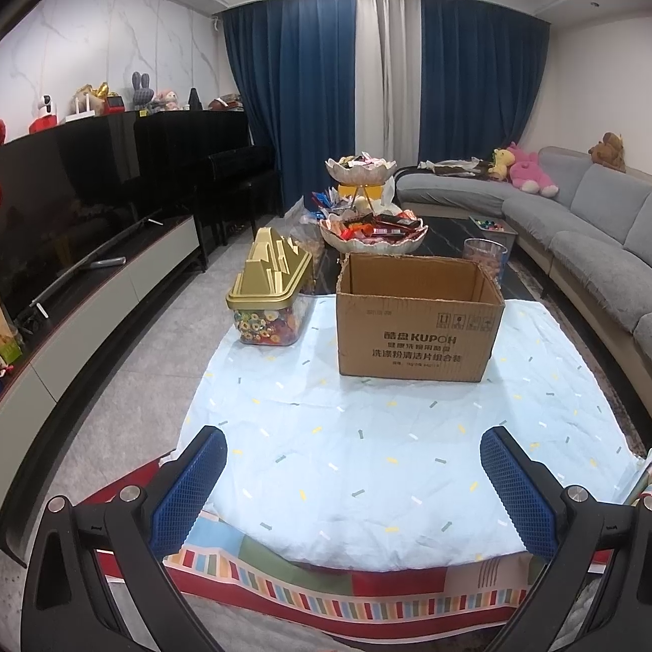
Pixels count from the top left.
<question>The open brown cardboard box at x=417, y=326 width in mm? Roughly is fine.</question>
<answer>231 millimeters</answer>
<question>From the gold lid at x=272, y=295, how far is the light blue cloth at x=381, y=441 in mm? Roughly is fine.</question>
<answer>292 millimeters</answer>
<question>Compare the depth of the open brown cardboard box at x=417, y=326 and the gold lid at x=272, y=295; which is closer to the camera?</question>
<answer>the open brown cardboard box</answer>
